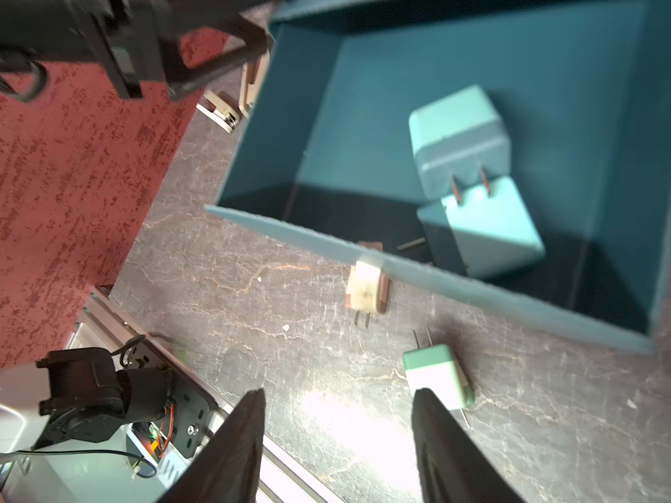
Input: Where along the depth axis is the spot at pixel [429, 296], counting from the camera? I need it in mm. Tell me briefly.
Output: Approximately 300 mm.
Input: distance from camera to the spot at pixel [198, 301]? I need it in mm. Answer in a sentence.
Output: That's 443 mm.
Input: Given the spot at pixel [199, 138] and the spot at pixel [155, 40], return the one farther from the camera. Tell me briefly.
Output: Farther: the spot at pixel [199, 138]
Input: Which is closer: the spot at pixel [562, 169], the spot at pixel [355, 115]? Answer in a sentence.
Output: The nearer one is the spot at pixel [562, 169].
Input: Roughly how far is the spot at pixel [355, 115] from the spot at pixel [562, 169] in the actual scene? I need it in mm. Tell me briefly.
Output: Just about 123 mm.
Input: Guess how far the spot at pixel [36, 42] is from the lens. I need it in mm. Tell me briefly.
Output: Depth: 126 mm.
